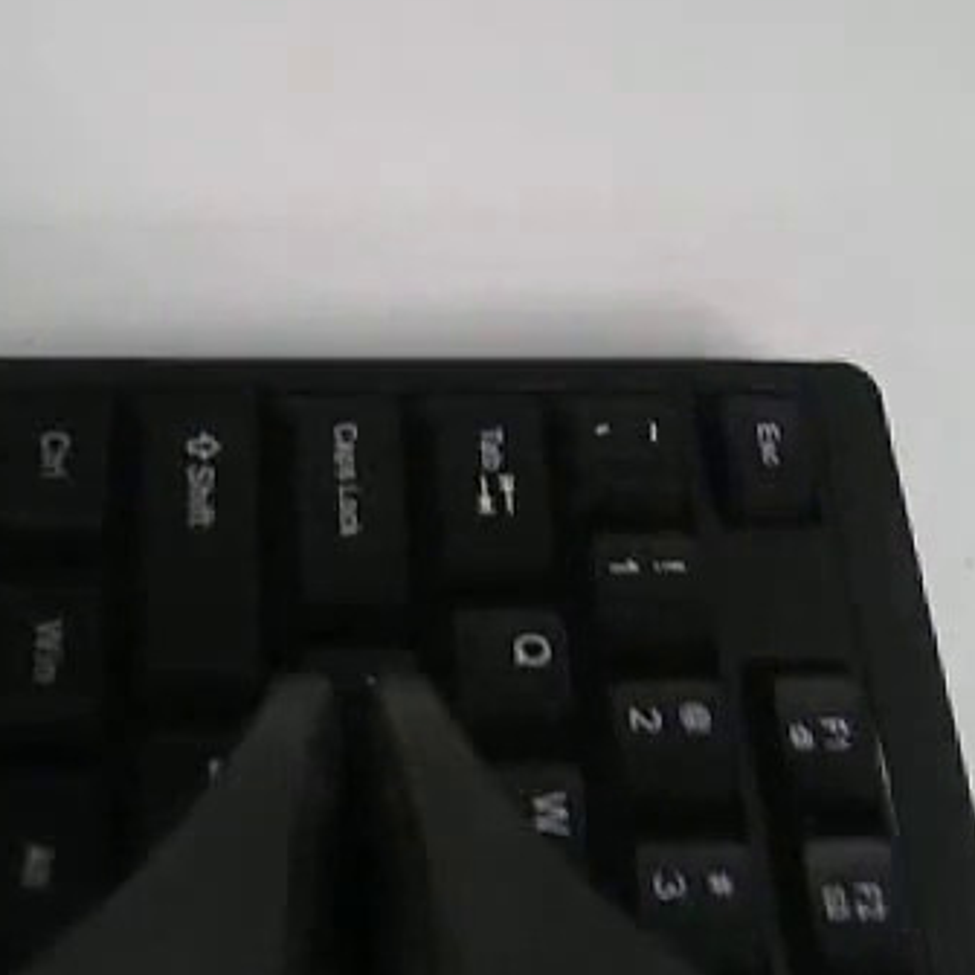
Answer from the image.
What's the distance from my viewpoint to the keyboard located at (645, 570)?
Answer: Around 0.183 metres.
need to line the fingers up with the keyboard, which way, left or right?
Answer: Right.
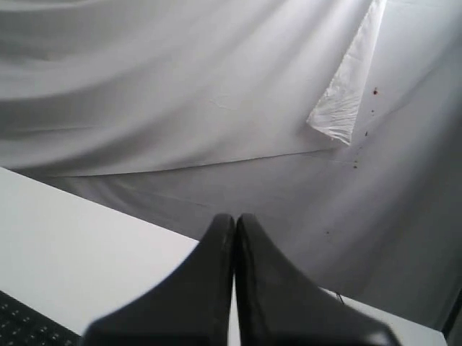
What's the distance from my viewpoint to the keyboard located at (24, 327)?
Answer: Around 0.435 metres.
need to line the fingers up with the keyboard, which way, left or right?
Answer: Left.
